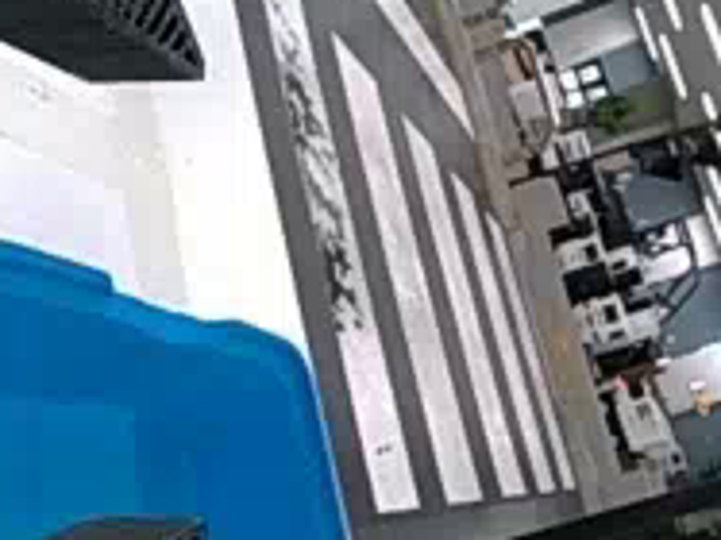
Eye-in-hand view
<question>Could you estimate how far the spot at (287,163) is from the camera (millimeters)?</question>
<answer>Estimated at 2842mm.</answer>
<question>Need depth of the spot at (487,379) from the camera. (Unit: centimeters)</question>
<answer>About 432.0cm from the camera.</answer>
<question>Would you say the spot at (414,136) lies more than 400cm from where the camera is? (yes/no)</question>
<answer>Yes</answer>
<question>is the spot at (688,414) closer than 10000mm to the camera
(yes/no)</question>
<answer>Yes</answer>
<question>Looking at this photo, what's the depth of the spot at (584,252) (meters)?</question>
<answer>Its depth is about 8.381m.</answer>
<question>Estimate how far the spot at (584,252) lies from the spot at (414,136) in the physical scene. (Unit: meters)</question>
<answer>About 4.115m.</answer>
